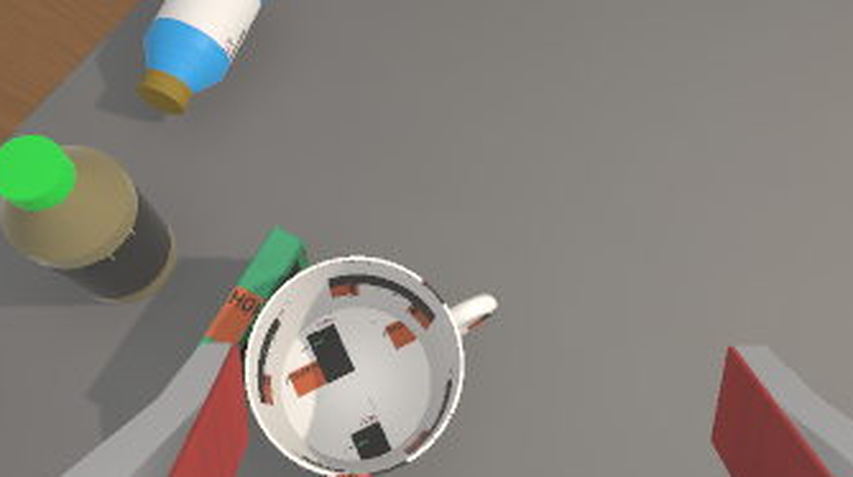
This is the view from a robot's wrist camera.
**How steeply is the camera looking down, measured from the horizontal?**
71 degrees.

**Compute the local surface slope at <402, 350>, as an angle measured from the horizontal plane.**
1 degree.

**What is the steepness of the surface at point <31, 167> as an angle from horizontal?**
0 degrees.

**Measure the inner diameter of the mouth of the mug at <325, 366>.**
10 cm.

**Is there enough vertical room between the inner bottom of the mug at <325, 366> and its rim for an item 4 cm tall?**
Yes.

